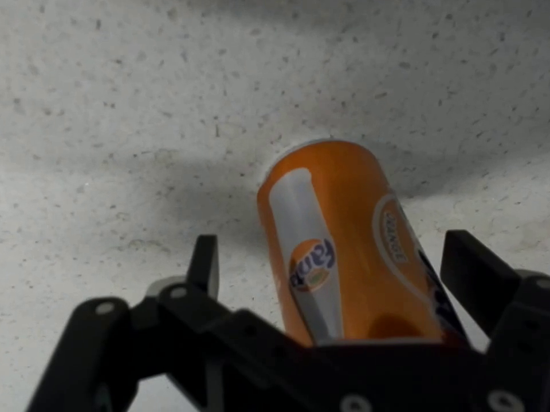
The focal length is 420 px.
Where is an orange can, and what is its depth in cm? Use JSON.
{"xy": [339, 228], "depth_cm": 14.8}
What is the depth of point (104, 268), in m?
0.22
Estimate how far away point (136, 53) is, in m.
0.14
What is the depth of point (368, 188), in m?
0.16
